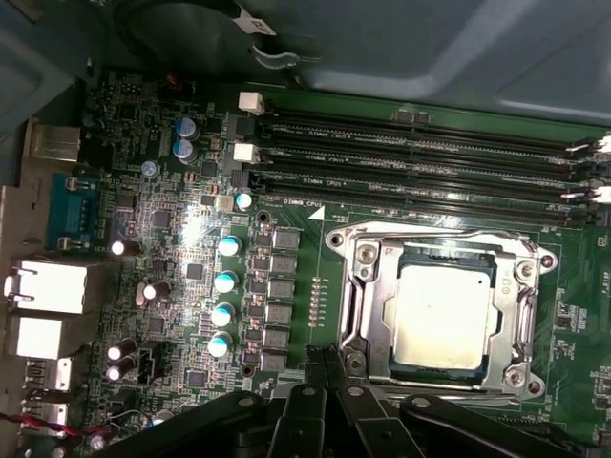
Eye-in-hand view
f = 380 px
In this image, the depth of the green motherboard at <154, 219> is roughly 6.4 inches.
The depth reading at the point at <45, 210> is 5.8 inches.
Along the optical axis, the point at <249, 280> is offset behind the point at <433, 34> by 1.6 inches.
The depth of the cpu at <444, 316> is 6.3 inches.
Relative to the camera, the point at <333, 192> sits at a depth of 6.5 inches.
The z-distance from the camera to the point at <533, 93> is 5.9 inches.
